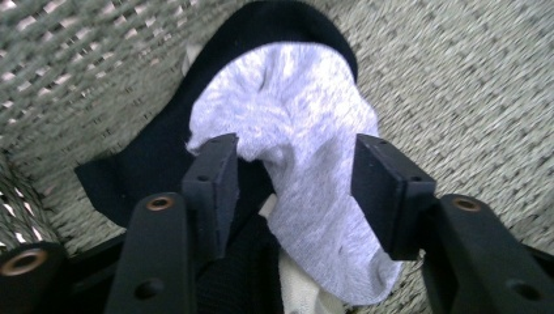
<question>Work out how far the grey sock located at [294, 131] is from the camera's viewpoint. (in centimetres) Roughly is fine.</question>
<answer>11 centimeters.</answer>
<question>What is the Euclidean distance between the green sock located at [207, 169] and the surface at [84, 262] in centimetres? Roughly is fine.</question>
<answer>Not in this picture.</answer>
